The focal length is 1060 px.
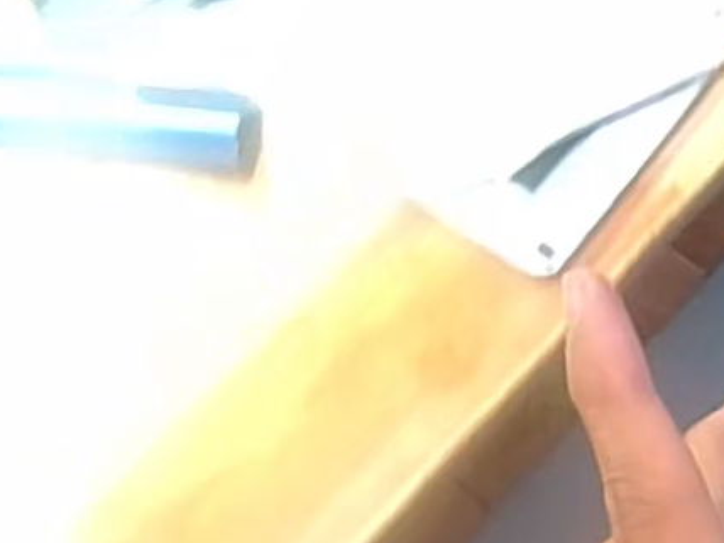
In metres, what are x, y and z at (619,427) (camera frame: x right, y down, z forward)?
(0.048, 0.029, 0.197)

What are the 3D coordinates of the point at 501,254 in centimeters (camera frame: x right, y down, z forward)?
(4.9, -0.6, 36.6)

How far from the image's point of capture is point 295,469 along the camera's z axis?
34.2cm

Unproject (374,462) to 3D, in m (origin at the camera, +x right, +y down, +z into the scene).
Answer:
(0.004, 0.061, 0.340)

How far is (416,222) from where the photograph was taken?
0.38 metres

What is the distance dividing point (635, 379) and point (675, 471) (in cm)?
1.8

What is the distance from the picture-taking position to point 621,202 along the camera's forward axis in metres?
0.38

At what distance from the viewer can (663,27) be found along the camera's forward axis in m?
0.41

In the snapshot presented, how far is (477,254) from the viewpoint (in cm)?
36.7

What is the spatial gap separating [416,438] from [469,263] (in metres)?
0.07

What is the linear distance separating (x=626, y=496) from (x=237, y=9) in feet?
0.94

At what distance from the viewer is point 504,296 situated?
36.0 cm

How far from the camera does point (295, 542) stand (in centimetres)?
32.9

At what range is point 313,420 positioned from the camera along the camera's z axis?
35.1 cm

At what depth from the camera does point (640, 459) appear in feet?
0.64
